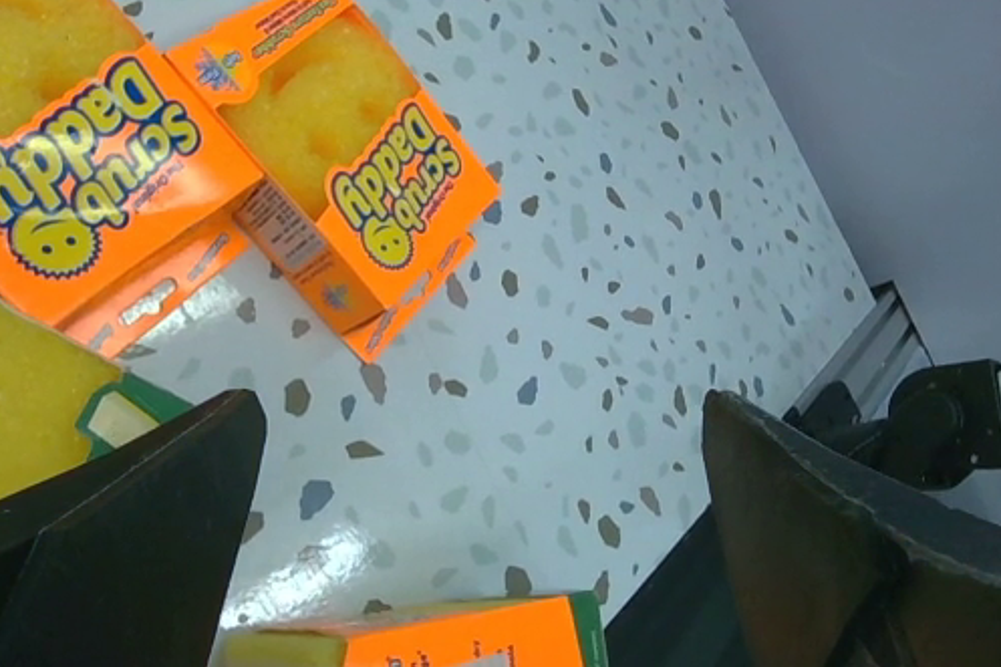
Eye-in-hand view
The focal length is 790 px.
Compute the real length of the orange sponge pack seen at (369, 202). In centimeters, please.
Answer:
15.6 cm
